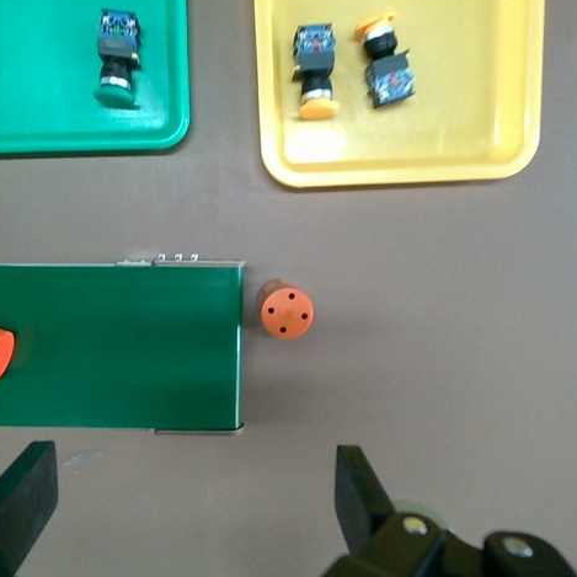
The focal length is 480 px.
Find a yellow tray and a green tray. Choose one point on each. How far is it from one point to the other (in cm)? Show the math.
Yellow tray: at (468, 124), depth ≈ 47.3 cm
Green tray: at (9, 63), depth ≈ 46.3 cm
Gap in the image plane ≈ 45.8 cm
Depth gap = 47.3 − 46.3 = 1.0 cm
Straight-line distance = √(gap in the image plane² + depth gap²) = √(45.8² + 1.0²) = 45.8 cm
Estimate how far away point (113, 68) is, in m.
0.435
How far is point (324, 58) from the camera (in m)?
0.438
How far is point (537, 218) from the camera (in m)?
0.485
